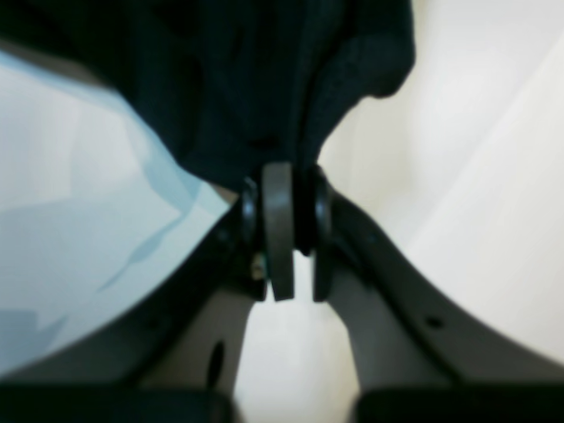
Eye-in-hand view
Operator: Estimate the distance between the camera and point (65, 236).
Robot: 14.5 centimeters
Operator: Is distance camera to point (57, 138) smaller than 27 centimeters? (Y/N)
Robot: Y
Operator: Give me the direct distance from point (87, 43) to point (65, 236).
Robot: 8.0 centimeters
Operator: distance camera point (87, 43)
Robot: 12.7 centimeters
Operator: What's the depth of point (101, 94) in this frame?
Robot: 13.6 centimeters
Operator: Distance of point (202, 86) from the lens?
Robot: 13.4 centimeters
Operator: Length of the straight line joining point (57, 138) and point (216, 157)?
Robot: 6.5 centimeters
